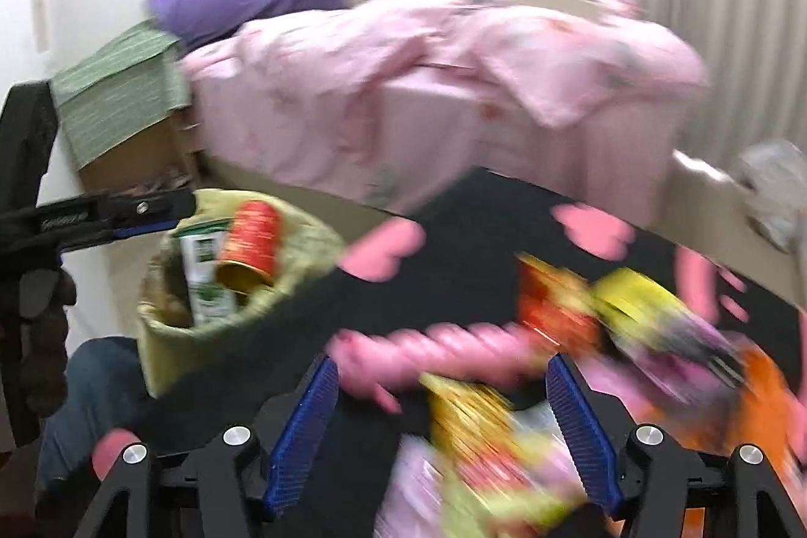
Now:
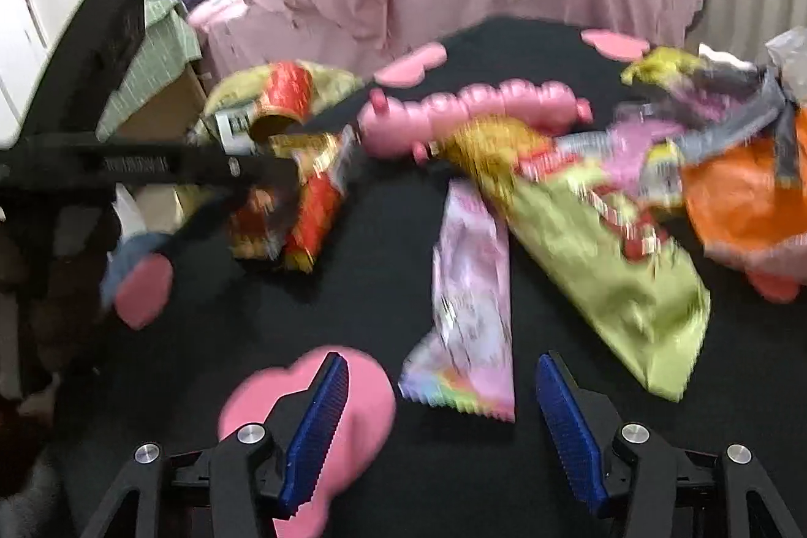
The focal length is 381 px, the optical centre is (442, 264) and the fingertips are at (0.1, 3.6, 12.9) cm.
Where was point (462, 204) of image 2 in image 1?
[411, 476]
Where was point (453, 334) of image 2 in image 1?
out of view
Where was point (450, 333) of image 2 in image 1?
out of view
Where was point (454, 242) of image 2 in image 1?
[396, 518]
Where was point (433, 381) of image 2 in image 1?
out of view
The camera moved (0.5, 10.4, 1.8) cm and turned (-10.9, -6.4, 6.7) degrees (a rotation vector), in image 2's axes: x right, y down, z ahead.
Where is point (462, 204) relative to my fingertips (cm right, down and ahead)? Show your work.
In image 1: (411, 476)
Lens distortion: too large to triangulate
Depth by eye ≈ 17.5 cm
Right of the camera = (x - centre x) · depth / focal length = (462 - 442) · 17.5 / 381 = 0.9 cm
Down from the camera = (y - centre y) · depth / focal length = (204 - 264) · 17.5 / 381 = -2.8 cm
Offset = (right, down, depth) - fingertips = (0.9, -2.8, 17.5) - (0.1, 3.6, 12.9) = (0.8, -6.4, 4.6) cm
Between the fingers? no
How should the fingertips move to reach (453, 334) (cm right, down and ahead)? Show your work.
In image 1: out of view, so can't triangulate
Depth by eye ≈ 12.8 cm
Right of the camera = (x - centre x) · depth / focal length = (453 - 442) · 12.8 / 381 = 0.4 cm
Down from the camera = (y - centre y) · depth / focal length = (334 - 264) · 12.8 / 381 = 2.4 cm
Offset = (right, down, depth) - fingertips = (0.4, 2.4, 12.8) - (0.1, 3.6, 12.9) = (0.3, -1.2, -0.1) cm
Between the fingers? maybe
